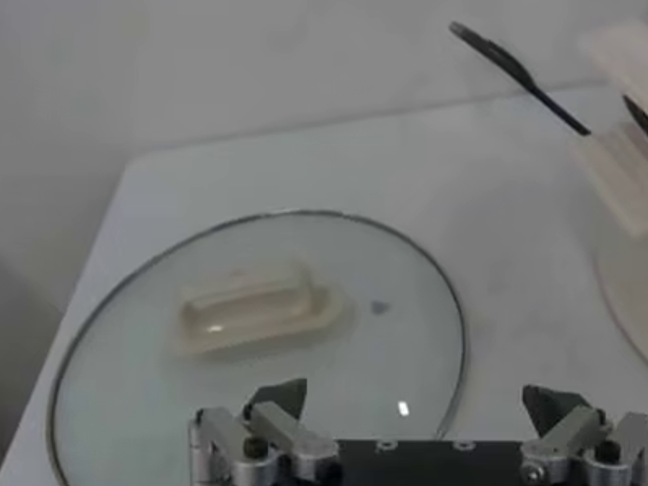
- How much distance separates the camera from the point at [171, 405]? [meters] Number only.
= 0.346
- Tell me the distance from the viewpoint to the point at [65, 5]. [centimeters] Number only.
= 51.4
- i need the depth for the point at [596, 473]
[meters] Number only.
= 0.136
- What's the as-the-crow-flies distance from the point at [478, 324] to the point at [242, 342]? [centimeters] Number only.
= 15.7
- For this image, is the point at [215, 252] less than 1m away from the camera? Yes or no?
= Yes
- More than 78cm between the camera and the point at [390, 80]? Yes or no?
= No
